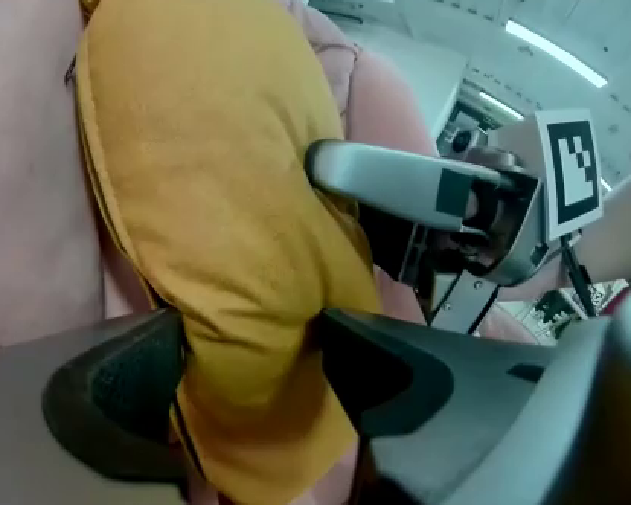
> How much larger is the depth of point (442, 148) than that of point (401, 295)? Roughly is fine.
156 in.
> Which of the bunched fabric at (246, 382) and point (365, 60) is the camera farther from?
Point (365, 60).
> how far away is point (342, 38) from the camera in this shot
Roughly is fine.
10 in.
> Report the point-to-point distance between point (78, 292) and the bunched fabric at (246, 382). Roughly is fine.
4 in.
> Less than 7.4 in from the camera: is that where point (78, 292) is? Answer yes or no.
Yes.
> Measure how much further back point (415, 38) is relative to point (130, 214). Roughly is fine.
120 in.
